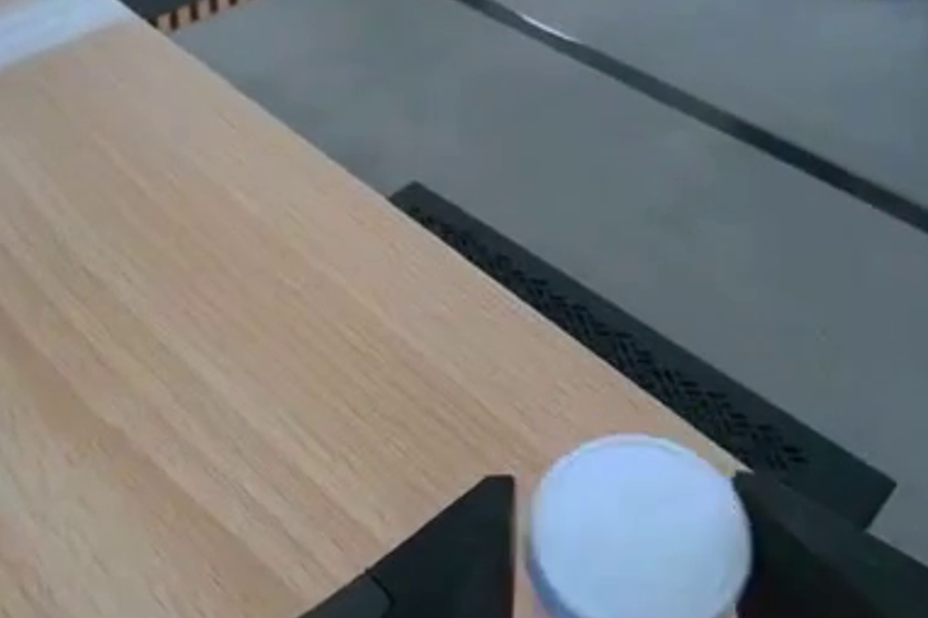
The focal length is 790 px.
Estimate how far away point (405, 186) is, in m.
1.758
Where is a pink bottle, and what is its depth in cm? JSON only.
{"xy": [641, 536], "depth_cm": 9.2}
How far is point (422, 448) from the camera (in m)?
0.179
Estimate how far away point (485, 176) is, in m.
1.775
